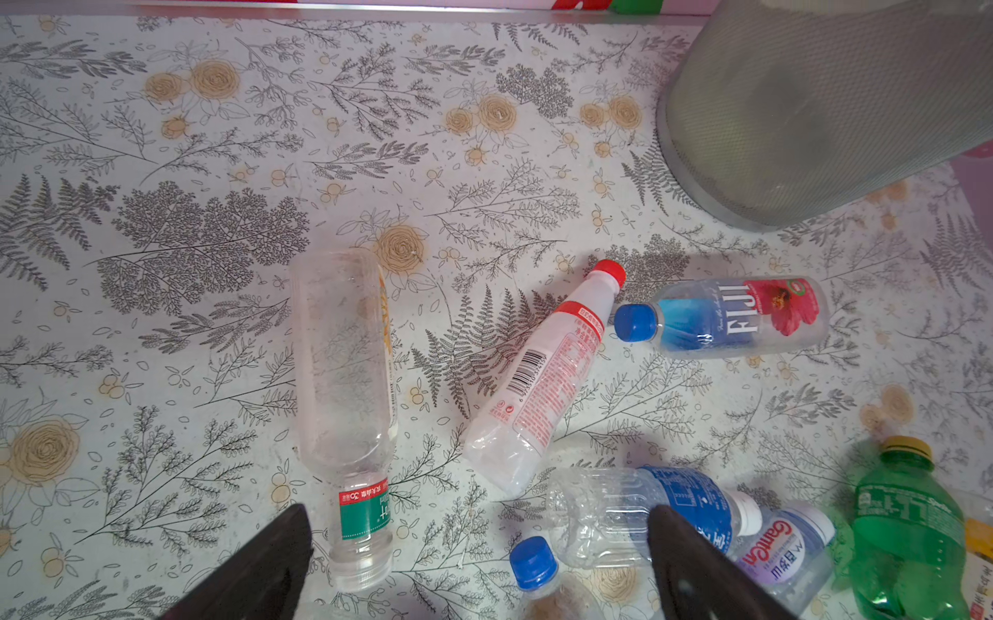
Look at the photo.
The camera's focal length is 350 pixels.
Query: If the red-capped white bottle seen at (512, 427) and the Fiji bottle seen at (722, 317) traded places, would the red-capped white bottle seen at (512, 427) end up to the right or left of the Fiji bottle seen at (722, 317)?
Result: right
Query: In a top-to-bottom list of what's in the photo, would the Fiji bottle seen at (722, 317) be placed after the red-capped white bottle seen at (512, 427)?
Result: no
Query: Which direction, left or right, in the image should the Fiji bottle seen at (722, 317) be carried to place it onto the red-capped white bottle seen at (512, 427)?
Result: left
